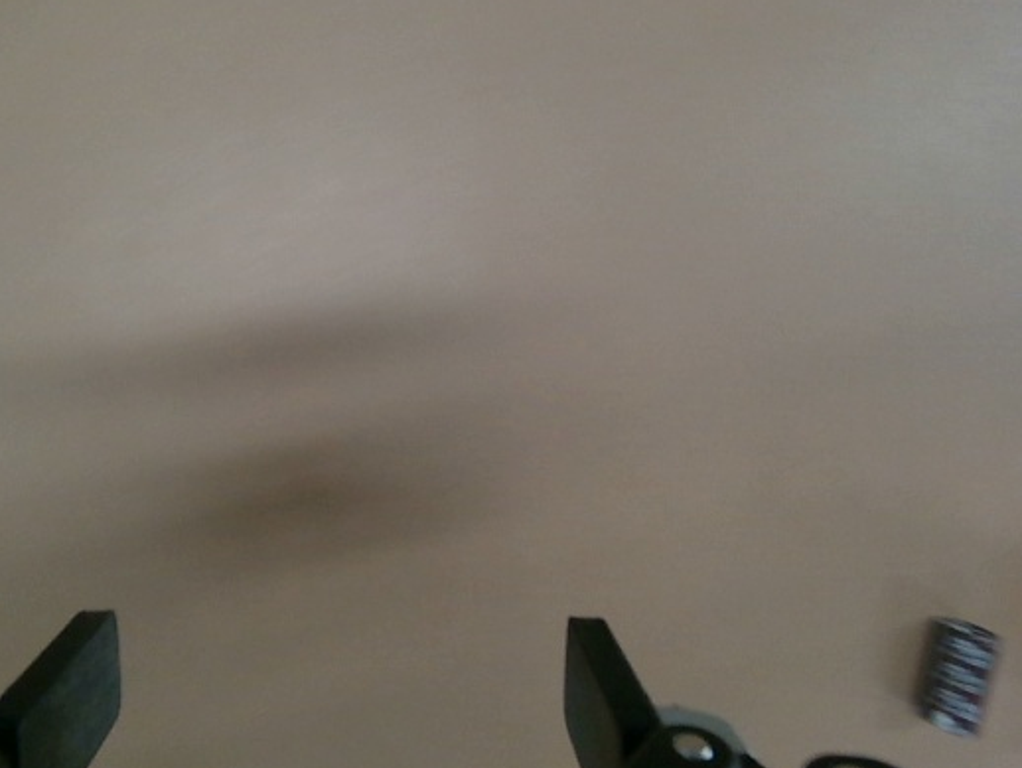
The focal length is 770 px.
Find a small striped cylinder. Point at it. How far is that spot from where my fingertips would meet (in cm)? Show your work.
Where the fingertips would meet: pixel (349, 636), depth ≈ 16.4 cm
Small striped cylinder: pixel (953, 670), depth ≈ 45.3 cm
Forward = object depth − fingertip depth = 45.3 − 16.4 = 28.9 cm
Right of the fingertips ≈ 34.3 cm
Down from the fingertips ≈ 12.7 cm
Total distance = √(forward² + right² + down²) = √(28.9² + 34.3² + 12.7²) = 46.6 cm
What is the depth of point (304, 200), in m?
0.390
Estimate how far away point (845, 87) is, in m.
0.424
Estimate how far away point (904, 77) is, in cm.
42.9
